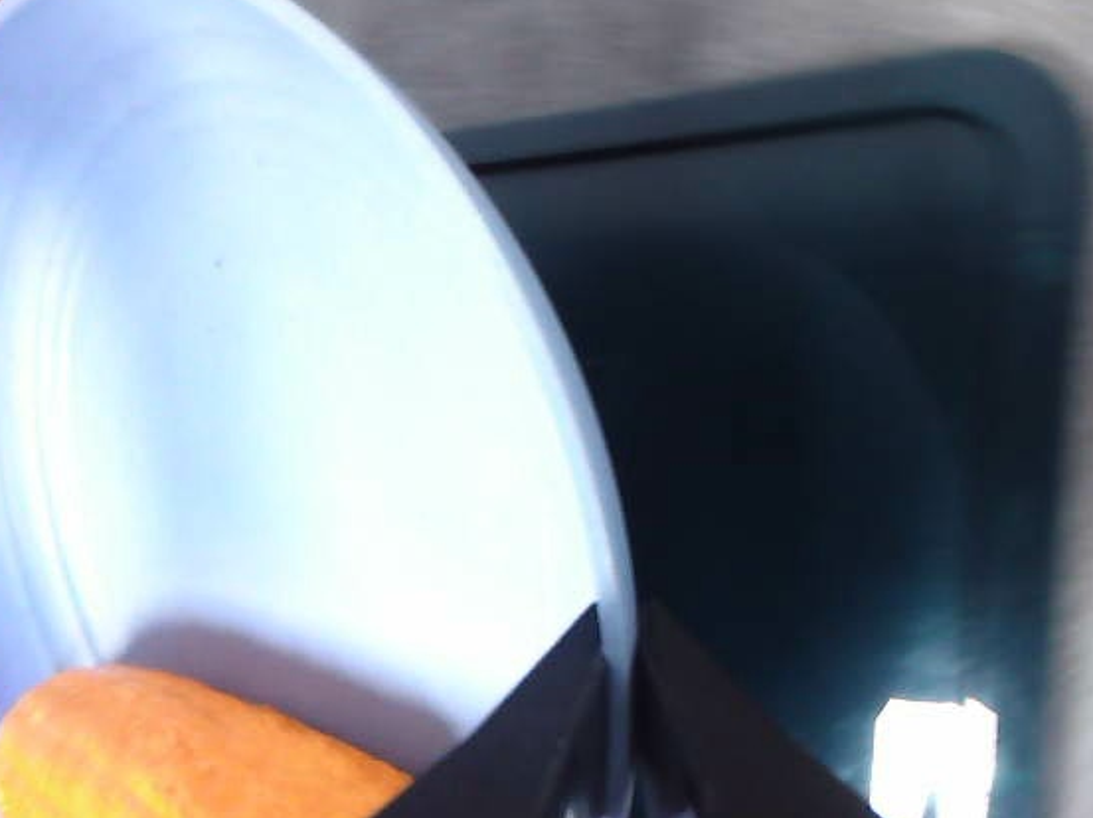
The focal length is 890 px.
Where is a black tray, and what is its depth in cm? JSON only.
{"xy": [809, 277], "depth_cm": 18.2}
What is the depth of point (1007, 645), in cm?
15.7
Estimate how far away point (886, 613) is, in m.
0.169
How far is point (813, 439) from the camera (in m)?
0.179
